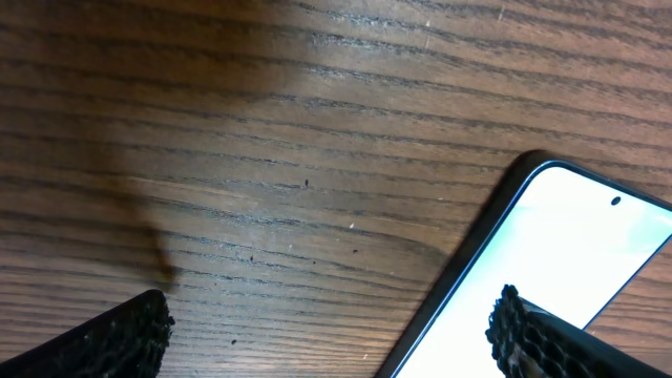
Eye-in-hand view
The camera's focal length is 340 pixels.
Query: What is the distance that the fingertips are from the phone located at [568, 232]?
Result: It's 8.3 centimetres.
